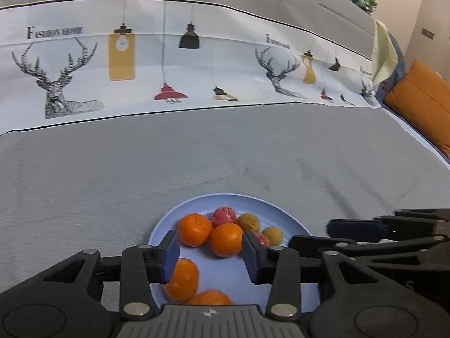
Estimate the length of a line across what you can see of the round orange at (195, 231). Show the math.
Physical span ≈ 3.6 cm
Opposite edges: (189, 214), (200, 245)
Apparent span = √((200 - 189)² + (245 - 214)²) = 33 px
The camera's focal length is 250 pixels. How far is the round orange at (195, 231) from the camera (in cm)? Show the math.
Distance = focal length × physical span / apparent span = 250 × 3.6 / 33 = 27.3 cm
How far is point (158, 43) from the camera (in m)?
0.516
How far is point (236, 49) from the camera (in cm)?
61.8
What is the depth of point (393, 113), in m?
1.103
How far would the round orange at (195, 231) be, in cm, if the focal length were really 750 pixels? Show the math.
Distance = focal length × physical span / apparent span = 750 × 3.6 / 33 = 81.8 cm
